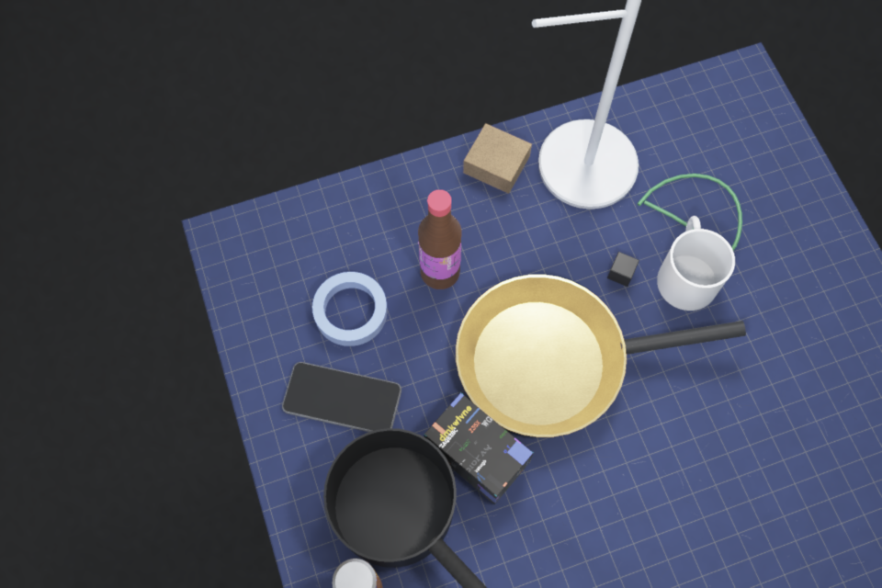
how long the phone is?
The longest visible dimension of the phone is 16 cm.
I need the width of the box @ (497,158).
The true width of the box @ (497,158) is 8 cm.
How much is the width of the phone?
The real-world width of the phone is close to 8 cm.
Looking at this photo, what's the depth of the mug?
Judging by eye, the mug is 143 cm from the camera.
